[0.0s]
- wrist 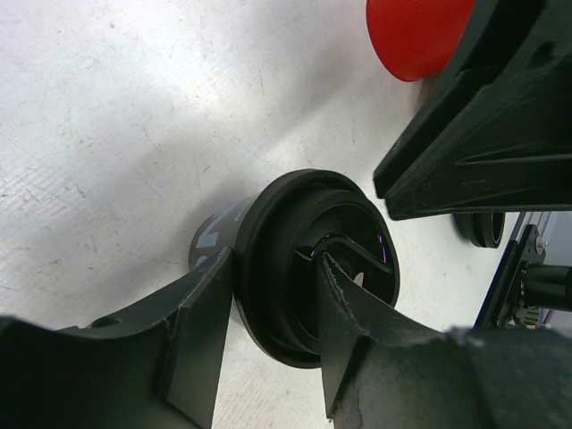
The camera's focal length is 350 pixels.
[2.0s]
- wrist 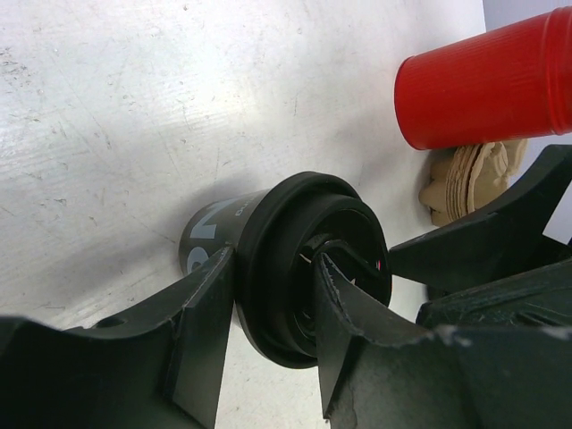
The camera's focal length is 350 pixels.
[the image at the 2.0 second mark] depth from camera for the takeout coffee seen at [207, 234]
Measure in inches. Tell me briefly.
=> 7.3 inches or so.
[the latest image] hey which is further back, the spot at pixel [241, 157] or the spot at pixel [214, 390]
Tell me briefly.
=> The spot at pixel [241, 157], I'd say.
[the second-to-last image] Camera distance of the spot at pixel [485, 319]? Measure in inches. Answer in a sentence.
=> The depth is 17.5 inches.
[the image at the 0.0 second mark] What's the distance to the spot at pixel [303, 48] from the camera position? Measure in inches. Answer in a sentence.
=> I'd estimate 11.2 inches.
